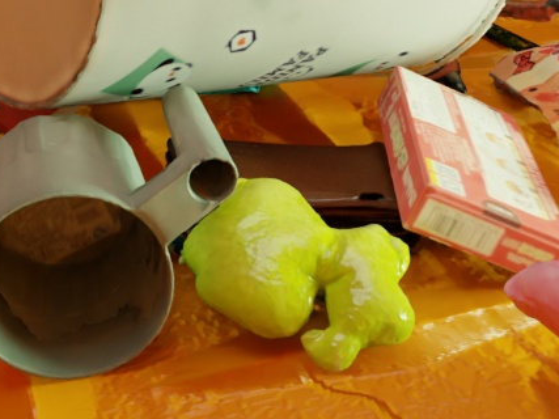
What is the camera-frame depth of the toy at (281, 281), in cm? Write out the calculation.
Opposite edges: (199, 222), (413, 330)
True size across the line of sight ≈ 10.2 cm
Size in the image = √((413 − 199)² + (330 − 222)²) = 240 px
Focal length ≈ 1200 px
Depth = focal length × true size ÷ size in the image = 1200 × 10.2 ÷ 240 = 51.0 cm
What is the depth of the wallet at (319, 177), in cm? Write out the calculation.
Opposite edges: (225, 141), (416, 240)
True size across the line of sight ≈ 10.8 cm
Size in the image = √((416 − 225)² + (240 − 141)²) = 215 px
Depth = focal length × true size ÷ size in the image = 1200 × 10.8 ÷ 215 = 60.3 cm
